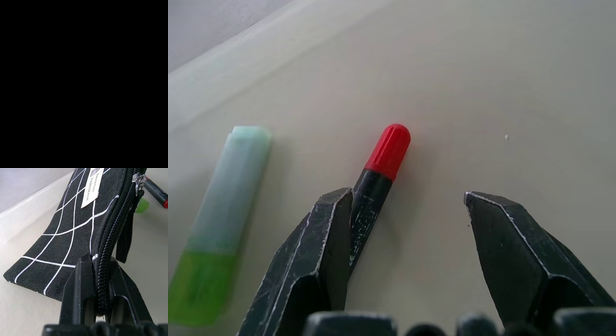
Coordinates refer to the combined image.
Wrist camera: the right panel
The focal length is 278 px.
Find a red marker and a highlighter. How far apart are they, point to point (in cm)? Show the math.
Red marker: pixel (376, 189), depth ≈ 13.2 cm
Highlighter: pixel (220, 220), depth ≈ 13.3 cm
Difference in the image plane ≈ 7.8 cm
Depth difference = 13.3 - 13.2 = 0.1 cm
Straight-line distance = √(difference in the image plane² + depth difference²) = √(7.8² + 0.1²) = 7.8 cm
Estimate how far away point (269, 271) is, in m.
0.060
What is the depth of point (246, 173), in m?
0.141
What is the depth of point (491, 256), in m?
0.081
